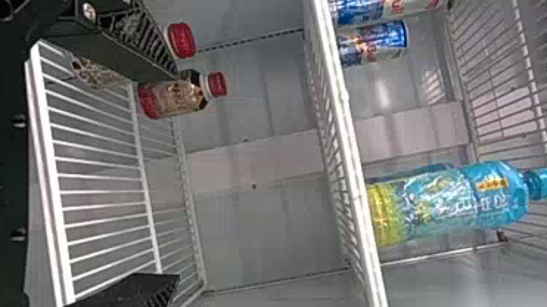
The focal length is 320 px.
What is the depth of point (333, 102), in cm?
28.4
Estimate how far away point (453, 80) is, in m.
0.622
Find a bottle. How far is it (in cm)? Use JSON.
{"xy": [475, 197], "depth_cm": 30.7}
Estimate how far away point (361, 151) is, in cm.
61.1
